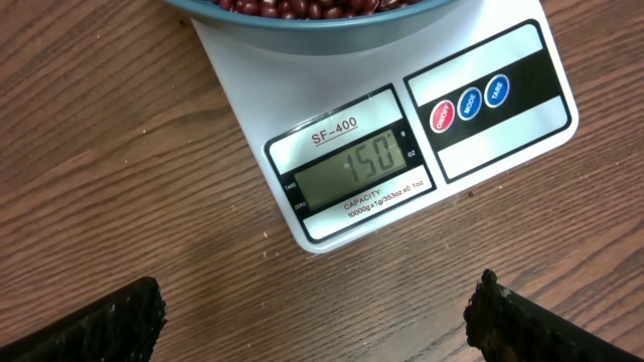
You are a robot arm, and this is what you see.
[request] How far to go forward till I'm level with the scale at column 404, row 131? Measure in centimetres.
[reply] 8.1 centimetres
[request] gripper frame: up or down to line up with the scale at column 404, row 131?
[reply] Up
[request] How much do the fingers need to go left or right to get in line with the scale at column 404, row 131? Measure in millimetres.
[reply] Right: 39 millimetres
